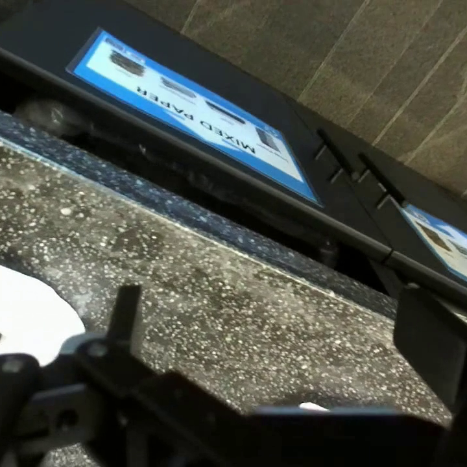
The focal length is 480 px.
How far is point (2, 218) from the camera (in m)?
0.275
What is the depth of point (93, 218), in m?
0.276
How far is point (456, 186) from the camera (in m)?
1.151
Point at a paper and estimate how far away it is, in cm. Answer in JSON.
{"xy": [21, 307], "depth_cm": 31.0}
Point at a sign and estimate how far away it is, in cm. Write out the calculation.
Pixel: (144, 85)
Opposite edges: (86, 51), (301, 172)
Apparent size = sqrt((301 - 86)^2 + (172 - 51)^2) = 247 px
Actual size ≈ 27.8 cm
Distance = focal length * actual size / apparent size = 480 * 27.8 / 247 = 54.0 cm
